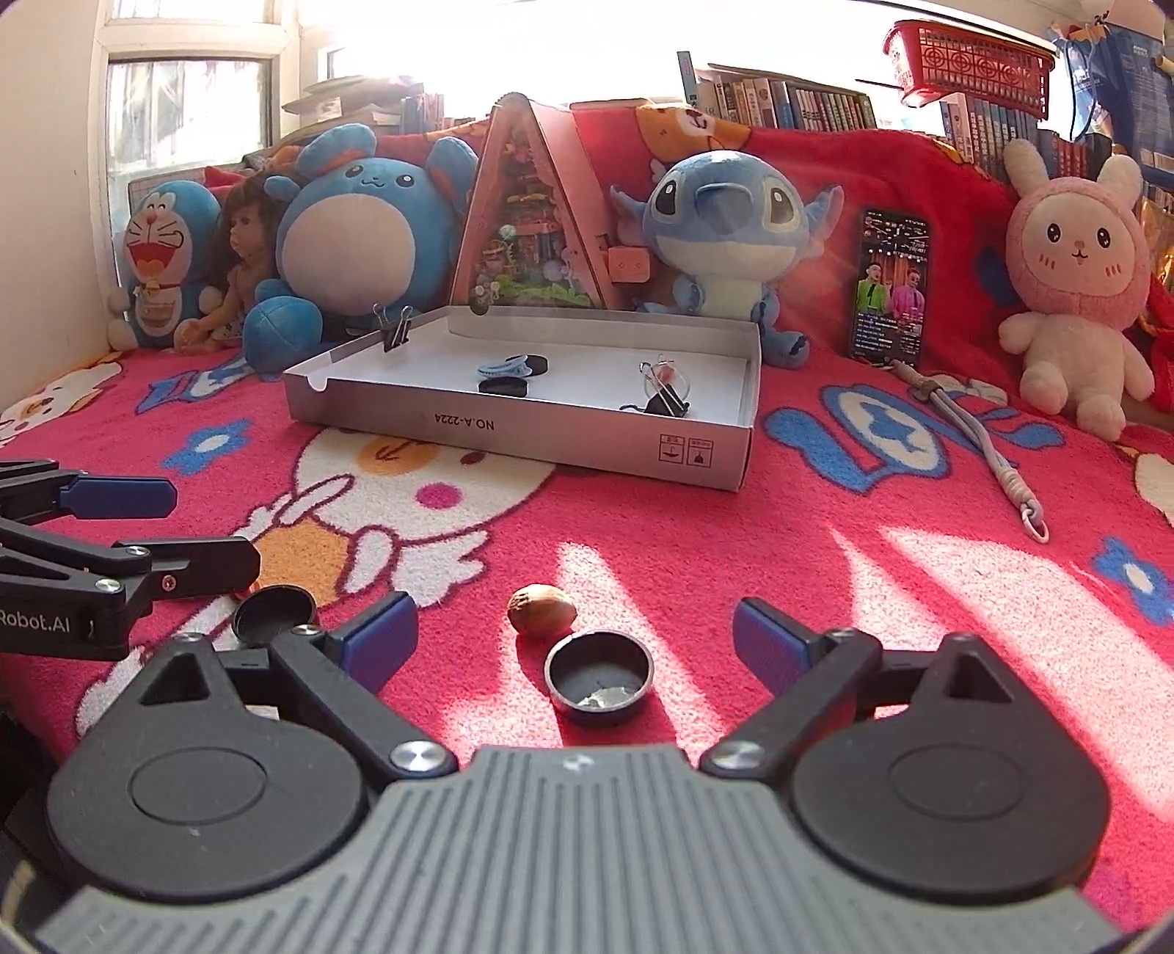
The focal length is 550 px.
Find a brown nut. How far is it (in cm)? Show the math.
Pixel: (541, 610)
Edge pixels: (513, 627), (569, 598)
Span in the image = √((569 - 513)² + (627 - 598)²) = 63 px
Actual span ≈ 2.1 cm
Distance = focal length × actual span / span in the image = 550 × 2.1 / 63 = 18.3 cm
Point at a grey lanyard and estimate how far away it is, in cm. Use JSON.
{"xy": [976, 434], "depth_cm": 29.4}
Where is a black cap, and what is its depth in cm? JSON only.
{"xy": [599, 679], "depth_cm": 16.4}
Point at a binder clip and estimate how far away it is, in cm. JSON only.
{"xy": [665, 401], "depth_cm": 33.0}
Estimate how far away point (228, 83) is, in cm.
63.4
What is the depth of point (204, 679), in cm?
6.4
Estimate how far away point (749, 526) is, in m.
0.237
